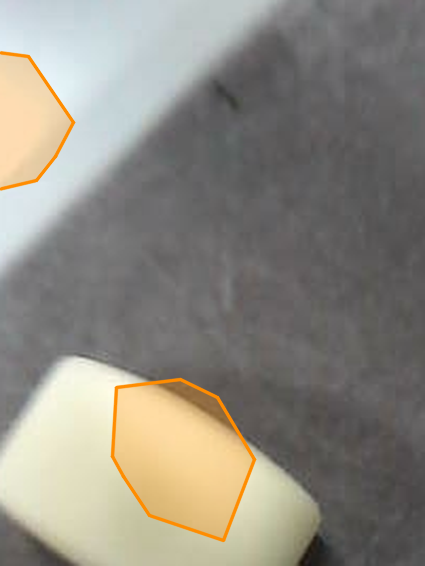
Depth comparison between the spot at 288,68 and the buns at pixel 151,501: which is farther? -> spot at 288,68
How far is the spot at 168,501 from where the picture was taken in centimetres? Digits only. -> 16.9
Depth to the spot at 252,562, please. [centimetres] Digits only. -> 17.1
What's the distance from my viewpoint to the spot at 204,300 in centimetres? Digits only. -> 22.0
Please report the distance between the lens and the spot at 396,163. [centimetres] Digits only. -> 23.0
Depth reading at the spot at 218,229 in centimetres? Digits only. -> 22.6
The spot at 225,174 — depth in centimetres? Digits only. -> 23.1
